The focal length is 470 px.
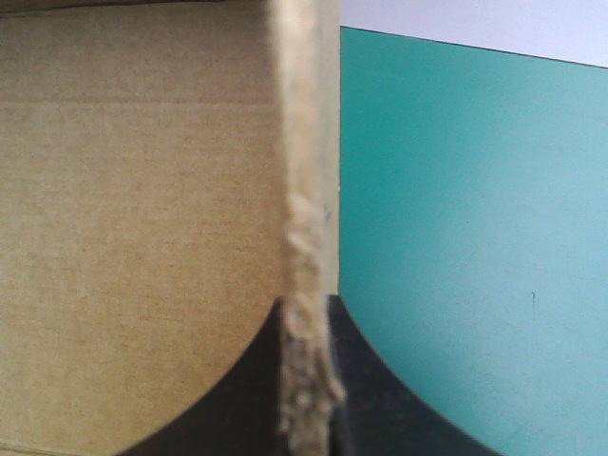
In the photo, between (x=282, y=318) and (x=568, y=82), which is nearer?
(x=282, y=318)

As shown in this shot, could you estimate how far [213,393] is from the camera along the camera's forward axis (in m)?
0.075

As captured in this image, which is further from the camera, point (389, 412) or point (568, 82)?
point (568, 82)

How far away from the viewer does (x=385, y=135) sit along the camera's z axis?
0.458 meters

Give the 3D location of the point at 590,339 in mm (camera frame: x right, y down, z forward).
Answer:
(197, 92, 325)

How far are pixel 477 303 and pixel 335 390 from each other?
313 mm

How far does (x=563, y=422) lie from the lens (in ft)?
1.010

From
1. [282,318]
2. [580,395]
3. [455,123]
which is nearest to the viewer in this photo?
[282,318]

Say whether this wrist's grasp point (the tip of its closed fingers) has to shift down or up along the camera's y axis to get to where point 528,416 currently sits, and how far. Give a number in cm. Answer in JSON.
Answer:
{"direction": "down", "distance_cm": 10.8}

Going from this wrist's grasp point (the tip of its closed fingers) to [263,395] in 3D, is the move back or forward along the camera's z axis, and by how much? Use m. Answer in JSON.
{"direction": "back", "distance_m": 0.047}

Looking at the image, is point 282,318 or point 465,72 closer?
point 282,318

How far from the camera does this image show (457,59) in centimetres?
47.1

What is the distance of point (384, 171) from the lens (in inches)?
17.28

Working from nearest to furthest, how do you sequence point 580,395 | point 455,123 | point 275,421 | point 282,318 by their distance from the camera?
point 275,421, point 282,318, point 580,395, point 455,123

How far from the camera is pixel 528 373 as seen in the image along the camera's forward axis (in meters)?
0.327

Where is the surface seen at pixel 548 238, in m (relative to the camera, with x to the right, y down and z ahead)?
(0.190, 0.026, 0.366)

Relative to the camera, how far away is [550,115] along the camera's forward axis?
0.415m

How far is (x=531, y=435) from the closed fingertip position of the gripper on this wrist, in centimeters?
26.6

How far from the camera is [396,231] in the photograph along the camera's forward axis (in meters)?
0.408

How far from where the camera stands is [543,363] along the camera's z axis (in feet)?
1.075

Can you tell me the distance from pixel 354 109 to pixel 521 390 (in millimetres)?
294

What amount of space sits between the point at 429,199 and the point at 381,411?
357 mm

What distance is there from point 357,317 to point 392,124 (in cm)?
19.2

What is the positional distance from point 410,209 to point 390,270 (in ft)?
0.191

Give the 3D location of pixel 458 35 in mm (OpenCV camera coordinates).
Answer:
(155, -170, 473)

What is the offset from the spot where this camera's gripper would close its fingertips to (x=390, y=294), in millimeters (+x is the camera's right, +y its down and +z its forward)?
(70, 41, 262)

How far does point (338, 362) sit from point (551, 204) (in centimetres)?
35.0
